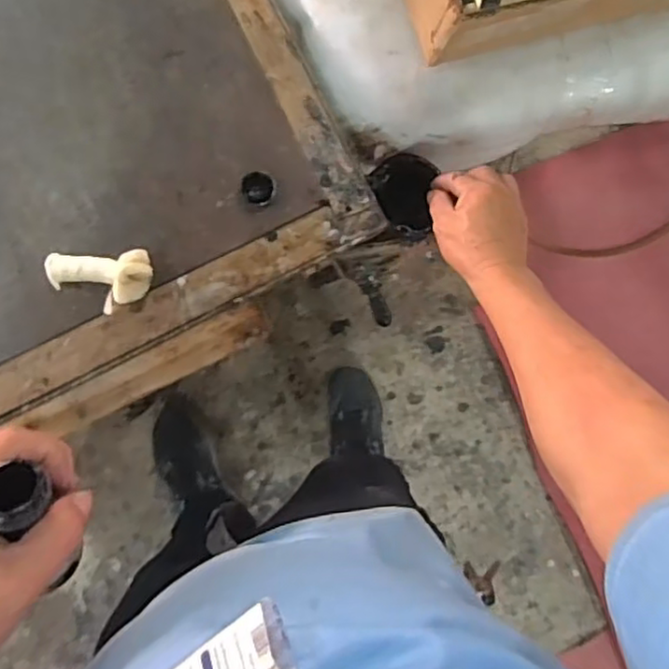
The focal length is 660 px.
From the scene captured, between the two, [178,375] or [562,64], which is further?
[178,375]

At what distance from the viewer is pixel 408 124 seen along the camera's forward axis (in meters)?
0.596

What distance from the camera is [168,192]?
1.861ft

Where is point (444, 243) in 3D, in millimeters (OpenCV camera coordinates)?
(97, -81, 564)

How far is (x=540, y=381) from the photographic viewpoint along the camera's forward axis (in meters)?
0.459

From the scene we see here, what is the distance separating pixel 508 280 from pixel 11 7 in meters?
0.486

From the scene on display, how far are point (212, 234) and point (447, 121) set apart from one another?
24.5 cm

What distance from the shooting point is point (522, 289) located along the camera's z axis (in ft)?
1.639

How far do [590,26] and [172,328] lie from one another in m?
0.464

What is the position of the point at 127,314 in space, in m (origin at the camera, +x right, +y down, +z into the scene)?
(-0.176, -0.021, 0.578)

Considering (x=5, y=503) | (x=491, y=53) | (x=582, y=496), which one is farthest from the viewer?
(x=491, y=53)

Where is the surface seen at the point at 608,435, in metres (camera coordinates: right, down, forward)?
(0.163, 0.058, 0.395)

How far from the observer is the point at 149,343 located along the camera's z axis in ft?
1.900

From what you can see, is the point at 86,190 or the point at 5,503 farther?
the point at 86,190

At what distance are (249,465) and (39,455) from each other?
3.134ft

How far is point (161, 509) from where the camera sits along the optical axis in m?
1.269

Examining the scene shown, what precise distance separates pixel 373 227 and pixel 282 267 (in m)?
0.088

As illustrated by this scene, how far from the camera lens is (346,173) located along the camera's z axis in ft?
1.893

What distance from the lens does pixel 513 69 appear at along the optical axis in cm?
57.1

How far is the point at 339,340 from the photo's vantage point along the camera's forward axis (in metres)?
1.290

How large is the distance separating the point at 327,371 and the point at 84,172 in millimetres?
785

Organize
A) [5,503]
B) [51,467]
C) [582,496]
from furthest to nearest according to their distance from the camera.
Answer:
[582,496]
[51,467]
[5,503]
